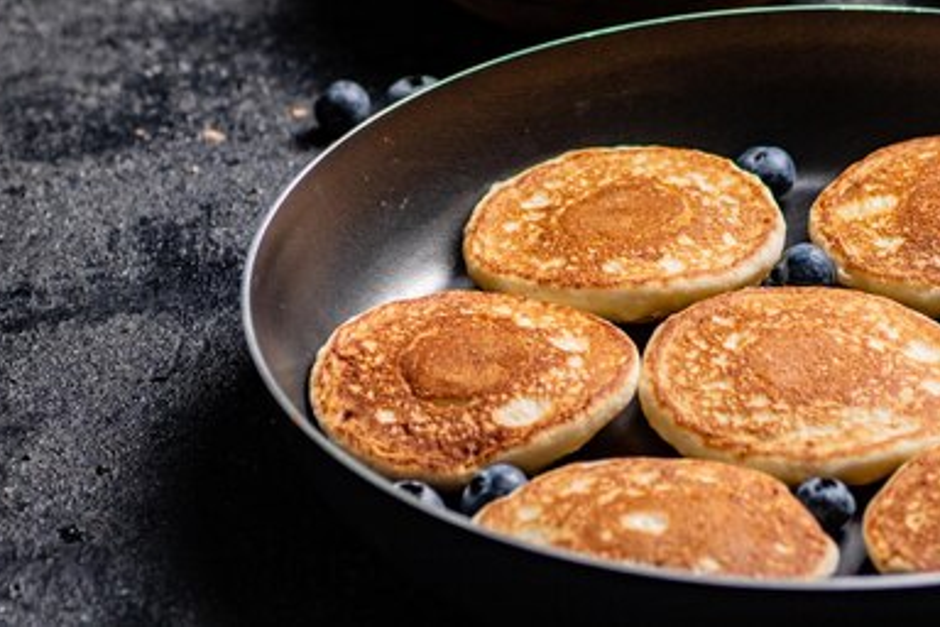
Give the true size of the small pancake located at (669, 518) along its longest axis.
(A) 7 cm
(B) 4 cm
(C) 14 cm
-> A
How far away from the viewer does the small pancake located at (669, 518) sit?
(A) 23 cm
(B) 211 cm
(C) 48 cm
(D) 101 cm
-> C
